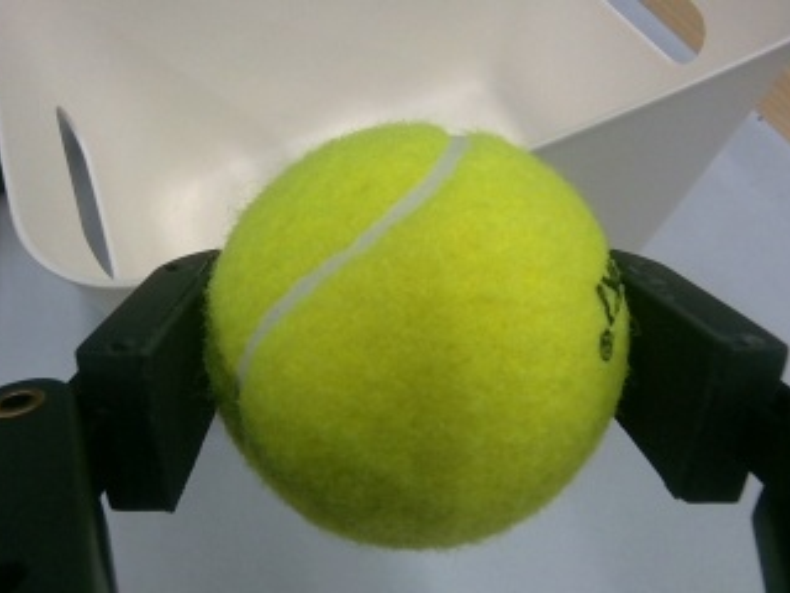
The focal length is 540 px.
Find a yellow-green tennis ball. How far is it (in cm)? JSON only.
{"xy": [415, 307], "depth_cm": 7.0}
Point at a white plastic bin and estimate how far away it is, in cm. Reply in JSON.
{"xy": [196, 87], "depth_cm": 28.5}
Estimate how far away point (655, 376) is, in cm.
8.4
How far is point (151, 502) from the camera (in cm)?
7.6
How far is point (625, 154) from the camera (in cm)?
16.8
